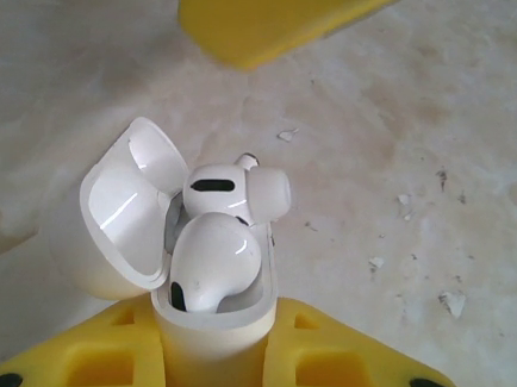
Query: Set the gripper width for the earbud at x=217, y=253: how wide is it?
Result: 0.014m
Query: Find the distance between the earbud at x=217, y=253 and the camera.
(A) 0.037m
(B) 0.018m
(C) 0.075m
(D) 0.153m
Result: C
